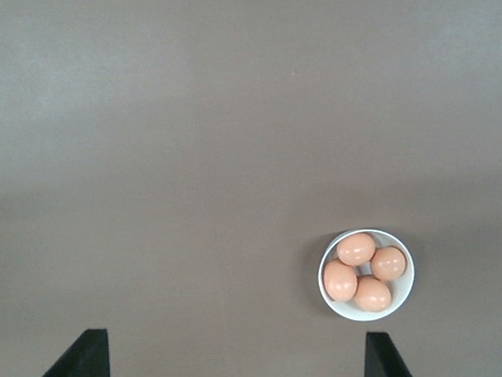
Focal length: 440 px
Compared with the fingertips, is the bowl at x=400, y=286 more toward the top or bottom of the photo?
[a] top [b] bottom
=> [a] top
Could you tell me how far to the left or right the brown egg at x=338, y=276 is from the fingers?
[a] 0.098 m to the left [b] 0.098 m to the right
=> [b] 0.098 m to the right
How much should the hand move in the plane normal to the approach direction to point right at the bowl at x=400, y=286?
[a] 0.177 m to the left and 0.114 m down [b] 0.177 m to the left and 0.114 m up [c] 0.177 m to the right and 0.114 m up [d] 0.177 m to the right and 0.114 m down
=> [d] 0.177 m to the right and 0.114 m down
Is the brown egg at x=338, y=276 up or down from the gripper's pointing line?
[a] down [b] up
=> [a] down
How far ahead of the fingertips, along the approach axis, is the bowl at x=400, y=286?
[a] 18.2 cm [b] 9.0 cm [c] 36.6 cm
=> [c] 36.6 cm
